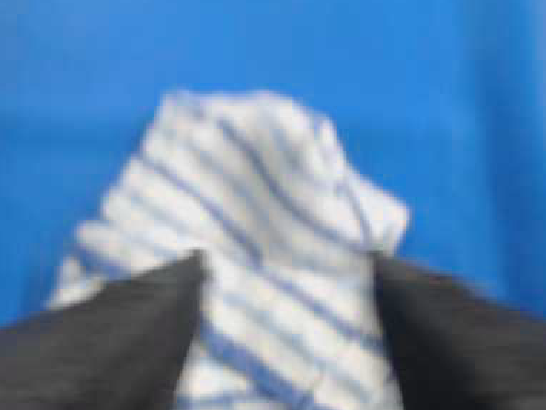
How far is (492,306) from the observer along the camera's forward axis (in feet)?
0.407

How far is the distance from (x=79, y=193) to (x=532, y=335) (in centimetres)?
31.8

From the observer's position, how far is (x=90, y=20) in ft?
1.509

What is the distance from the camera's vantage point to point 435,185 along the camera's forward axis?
402 millimetres

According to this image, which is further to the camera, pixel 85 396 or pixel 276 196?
pixel 276 196

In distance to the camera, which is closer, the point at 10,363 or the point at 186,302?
the point at 10,363

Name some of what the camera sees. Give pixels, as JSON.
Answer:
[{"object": "towel", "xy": [265, 272]}]

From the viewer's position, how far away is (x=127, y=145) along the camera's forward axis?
419mm

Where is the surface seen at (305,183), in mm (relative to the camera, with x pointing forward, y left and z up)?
(343, -12, 8)

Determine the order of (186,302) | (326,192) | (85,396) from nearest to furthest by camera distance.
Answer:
(85,396) < (186,302) < (326,192)

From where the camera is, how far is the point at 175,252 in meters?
0.338

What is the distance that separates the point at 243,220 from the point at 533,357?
0.247 m

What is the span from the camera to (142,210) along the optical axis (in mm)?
350

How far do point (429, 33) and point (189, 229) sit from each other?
18.1 centimetres

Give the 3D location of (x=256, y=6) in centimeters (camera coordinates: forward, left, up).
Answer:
(46.4, 0.8, 10.1)

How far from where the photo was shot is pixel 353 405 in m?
0.305

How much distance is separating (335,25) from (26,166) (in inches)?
6.54

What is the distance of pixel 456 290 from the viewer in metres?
0.132
